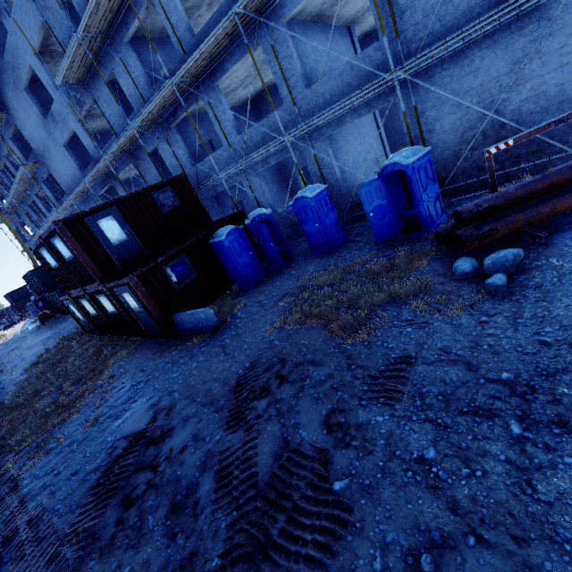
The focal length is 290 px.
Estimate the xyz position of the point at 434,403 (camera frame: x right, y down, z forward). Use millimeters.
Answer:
(2070, 1635, 3979)

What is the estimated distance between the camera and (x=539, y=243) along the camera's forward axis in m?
5.83

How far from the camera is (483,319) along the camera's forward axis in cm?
469

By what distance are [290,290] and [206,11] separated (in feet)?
55.8

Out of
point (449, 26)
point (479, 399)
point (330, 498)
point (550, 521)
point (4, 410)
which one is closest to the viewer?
point (550, 521)

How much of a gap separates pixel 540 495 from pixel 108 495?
20.4 feet

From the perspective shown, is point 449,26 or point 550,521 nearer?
point 550,521

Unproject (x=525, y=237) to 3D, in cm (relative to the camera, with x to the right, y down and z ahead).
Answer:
(516, -105, 617)

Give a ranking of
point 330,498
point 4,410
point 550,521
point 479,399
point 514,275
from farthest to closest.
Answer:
point 4,410 → point 514,275 → point 479,399 → point 330,498 → point 550,521

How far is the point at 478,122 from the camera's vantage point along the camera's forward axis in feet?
29.2

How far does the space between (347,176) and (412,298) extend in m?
9.39

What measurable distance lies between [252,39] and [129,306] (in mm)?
11111

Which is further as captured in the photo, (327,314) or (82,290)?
(82,290)

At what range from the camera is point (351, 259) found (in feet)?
30.7

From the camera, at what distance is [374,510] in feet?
10.3

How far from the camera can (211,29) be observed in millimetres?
11445

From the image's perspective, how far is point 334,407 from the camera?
4555 mm

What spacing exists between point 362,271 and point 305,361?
11.7ft

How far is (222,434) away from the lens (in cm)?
511

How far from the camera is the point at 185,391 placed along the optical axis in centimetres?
684

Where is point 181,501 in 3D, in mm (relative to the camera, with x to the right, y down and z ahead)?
(-1650, 3420, 4531)

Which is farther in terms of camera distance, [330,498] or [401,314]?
[401,314]

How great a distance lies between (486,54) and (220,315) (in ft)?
36.6
